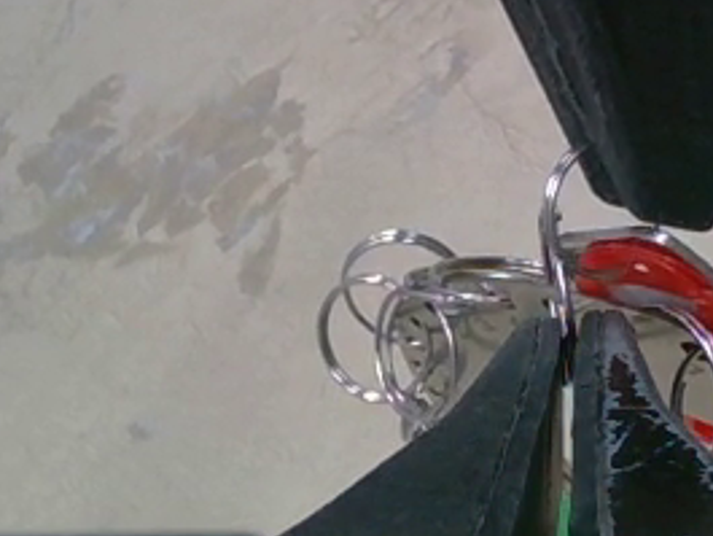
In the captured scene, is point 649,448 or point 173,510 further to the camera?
point 173,510

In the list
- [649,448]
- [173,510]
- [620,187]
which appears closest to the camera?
[649,448]

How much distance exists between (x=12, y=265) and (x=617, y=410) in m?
0.395

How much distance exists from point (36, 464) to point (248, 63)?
17.4 centimetres

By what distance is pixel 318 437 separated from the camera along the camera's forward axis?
1.144 feet

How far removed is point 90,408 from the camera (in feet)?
1.317

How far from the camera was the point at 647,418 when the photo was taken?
0.338ft

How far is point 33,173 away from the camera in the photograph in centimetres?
50.5

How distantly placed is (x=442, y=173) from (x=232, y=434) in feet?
0.344

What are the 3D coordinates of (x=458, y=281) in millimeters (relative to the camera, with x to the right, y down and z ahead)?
(16, 2, 183)

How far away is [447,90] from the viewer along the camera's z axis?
0.415 meters

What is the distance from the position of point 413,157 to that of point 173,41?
16.5 centimetres

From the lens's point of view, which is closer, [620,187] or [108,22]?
[620,187]

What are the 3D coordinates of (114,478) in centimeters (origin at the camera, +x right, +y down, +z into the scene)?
(-6.8, 6.1, 37.8)

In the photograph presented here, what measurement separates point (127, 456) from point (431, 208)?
0.118 metres

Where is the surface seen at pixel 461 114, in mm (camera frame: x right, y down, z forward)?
(37, -53, 404)

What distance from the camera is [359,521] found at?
0.086m

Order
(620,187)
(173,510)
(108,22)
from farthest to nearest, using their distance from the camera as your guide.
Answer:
(108,22), (173,510), (620,187)

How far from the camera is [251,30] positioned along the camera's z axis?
0.498 m

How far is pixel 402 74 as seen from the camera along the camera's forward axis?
0.434 meters

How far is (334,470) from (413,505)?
25.5cm

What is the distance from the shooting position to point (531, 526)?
0.089 metres
